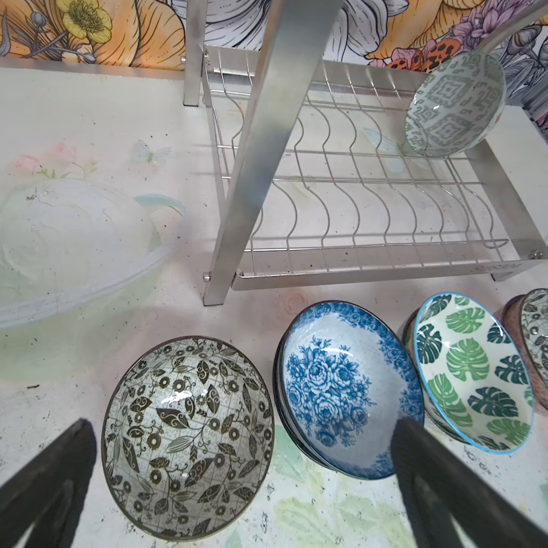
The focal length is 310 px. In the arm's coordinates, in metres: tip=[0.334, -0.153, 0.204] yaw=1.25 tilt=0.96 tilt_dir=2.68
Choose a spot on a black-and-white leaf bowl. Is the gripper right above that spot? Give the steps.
Black-and-white leaf bowl: at (189, 437)
Going straight down, the gripper lands at: (198, 439)
Error right in the image ≈ -0.007 m
Error up in the image ≈ 0.002 m
Image right, in the arm's axes = (cos(yaw), sin(yaw)) = (cos(1.25), sin(1.25)) = (0.315, 0.949)
Image up, in the arm's axes = (-sin(yaw), cos(yaw)) = (-0.949, 0.315)
Move = error right · image right + error up · image up = -0.007 · (0.315, 0.949) + 0.002 · (-0.949, 0.315) = (-0.004, -0.006) m
Goal = tip + move = (0.334, -0.153) + (-0.004, -0.006) = (0.330, -0.159) m
Length of the move = √((-0.004)² + (-0.006)²) = 0.007 m
Lined up (within 0.02 m)? 0.007 < 0.02, so yes
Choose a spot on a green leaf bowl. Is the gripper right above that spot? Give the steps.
Green leaf bowl: at (472, 375)
Going straight down, the gripper lands at: (198, 439)
Error right in the image ≈ 0.263 m
Error up in the image ≈ 0.050 m
Image right, in the arm's axes = (cos(yaw), sin(yaw)) = (cos(1.25), sin(1.25)) = (0.315, 0.949)
Image up, in the arm's axes = (-sin(yaw), cos(yaw)) = (-0.949, 0.315)
Move = error right · image right + error up · image up = 0.263 · (0.315, 0.949) + 0.050 · (-0.949, 0.315) = (0.035, 0.265) m
Goal = tip + move = (0.334, -0.153) + (0.035, 0.265) = (0.369, 0.112) m
Length of the move = √(0.035² + 0.265²) = 0.267 m
Lined up (within 0.02 m)? 0.267 ≥ 0.02, so no
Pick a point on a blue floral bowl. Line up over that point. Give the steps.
Blue floral bowl: at (335, 384)
Going straight down, the gripper lands at: (198, 439)
Error right in the image ≈ 0.118 m
Error up in the image ≈ 0.039 m
Image right, in the arm's axes = (cos(yaw), sin(yaw)) = (cos(1.25), sin(1.25)) = (0.315, 0.949)
Image up, in the arm's axes = (-sin(yaw), cos(yaw)) = (-0.949, 0.315)
Move = error right · image right + error up · image up = 0.118 · (0.315, 0.949) + 0.039 · (-0.949, 0.315) = (0.000, 0.124) m
Goal = tip + move = (0.334, -0.153) + (0.000, 0.124) = (0.334, -0.029) m
Length of the move = √(0.000² + 0.124²) = 0.124 m
Lined up to begin with (within 0.02 m)? 0.124 ≥ 0.02, so no
